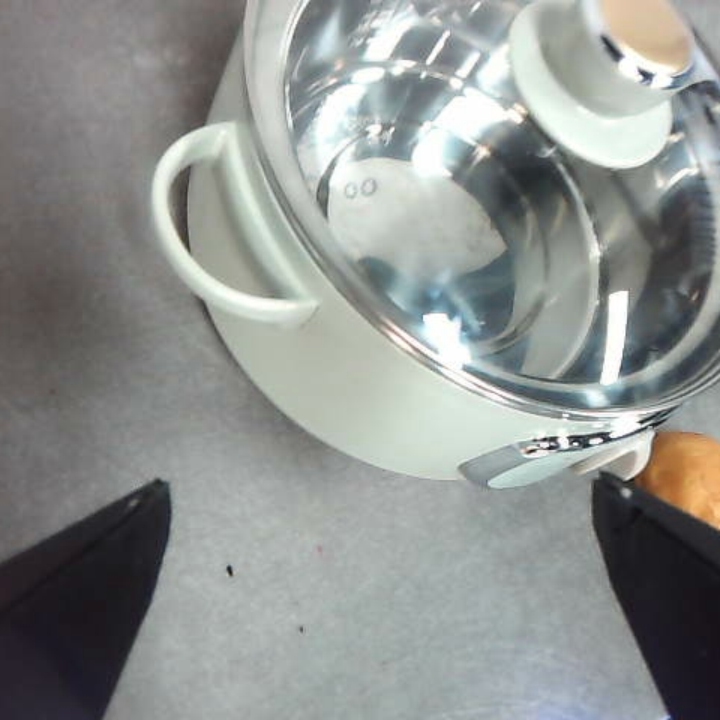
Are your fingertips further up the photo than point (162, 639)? yes
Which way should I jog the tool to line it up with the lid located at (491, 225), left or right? right
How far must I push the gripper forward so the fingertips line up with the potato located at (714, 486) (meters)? 0.194 meters
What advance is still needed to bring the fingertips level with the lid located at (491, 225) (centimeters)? 29.3 centimeters
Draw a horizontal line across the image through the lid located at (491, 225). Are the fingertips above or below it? below
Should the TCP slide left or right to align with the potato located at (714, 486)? right
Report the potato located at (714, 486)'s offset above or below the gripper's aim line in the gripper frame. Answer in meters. down: 0.113 meters
